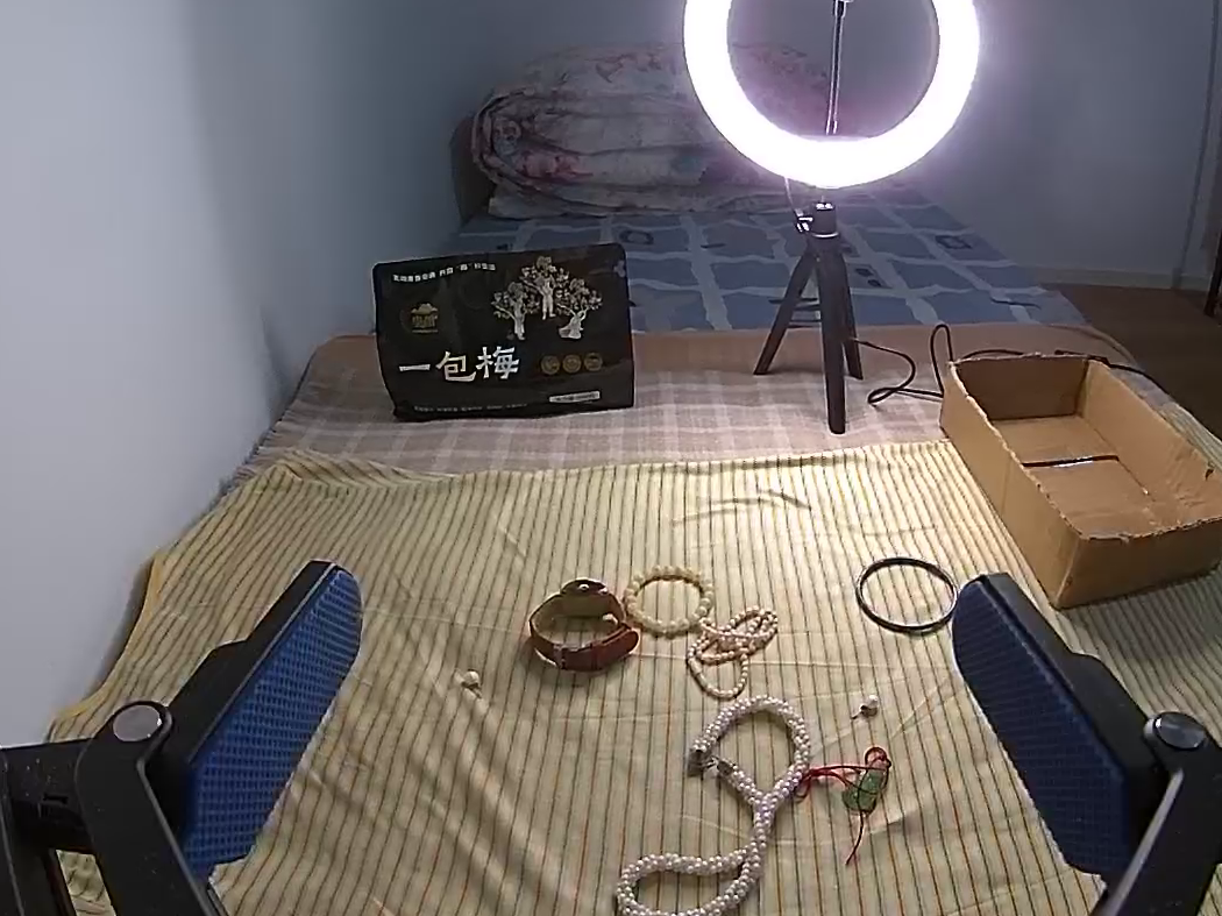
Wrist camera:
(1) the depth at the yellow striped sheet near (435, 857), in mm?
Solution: 279 mm
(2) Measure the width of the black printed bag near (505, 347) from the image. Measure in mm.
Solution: 151 mm
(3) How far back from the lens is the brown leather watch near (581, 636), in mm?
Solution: 418 mm
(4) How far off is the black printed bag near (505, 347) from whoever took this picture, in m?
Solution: 0.645 m
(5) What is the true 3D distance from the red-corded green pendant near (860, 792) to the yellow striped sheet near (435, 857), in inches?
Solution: 8.5 in
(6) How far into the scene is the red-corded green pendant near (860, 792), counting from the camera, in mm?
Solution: 310 mm
